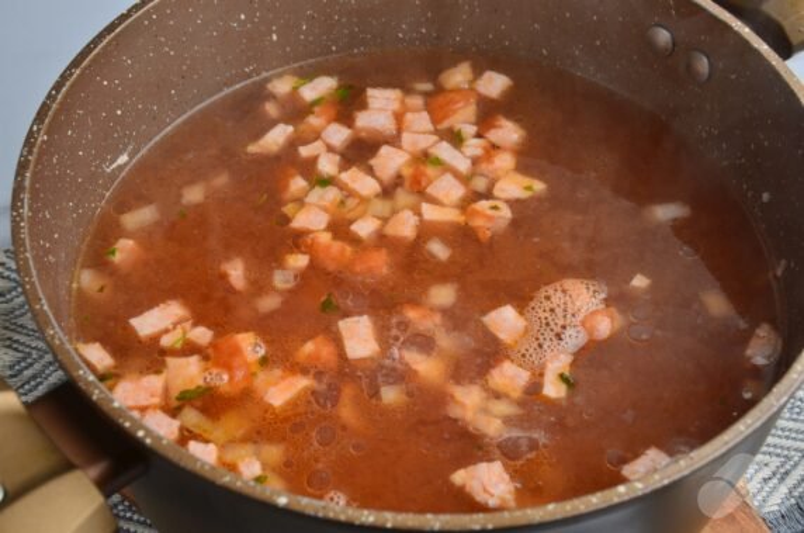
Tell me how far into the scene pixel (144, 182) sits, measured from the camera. Maybe 57.2 cm.
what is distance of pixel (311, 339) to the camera Approximately 51.2 cm.
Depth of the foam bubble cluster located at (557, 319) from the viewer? Close to 51.7 cm.
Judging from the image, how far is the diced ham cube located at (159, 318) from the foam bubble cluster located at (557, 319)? That's roughly 13.0 cm.
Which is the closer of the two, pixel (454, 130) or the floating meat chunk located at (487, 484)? Looks like the floating meat chunk located at (487, 484).
